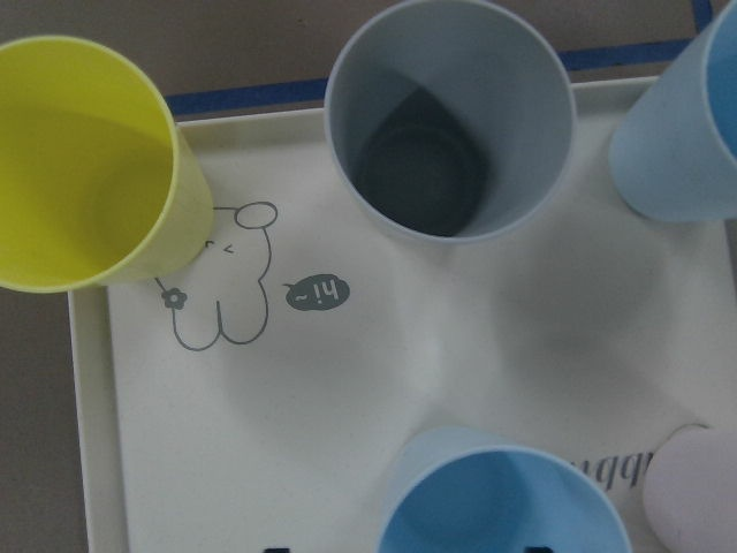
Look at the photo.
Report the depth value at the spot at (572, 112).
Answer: Roughly 0.162m
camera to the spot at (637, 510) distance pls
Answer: Roughly 0.240m
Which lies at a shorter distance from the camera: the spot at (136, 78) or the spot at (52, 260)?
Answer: The spot at (136, 78)
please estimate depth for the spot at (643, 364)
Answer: Roughly 0.244m
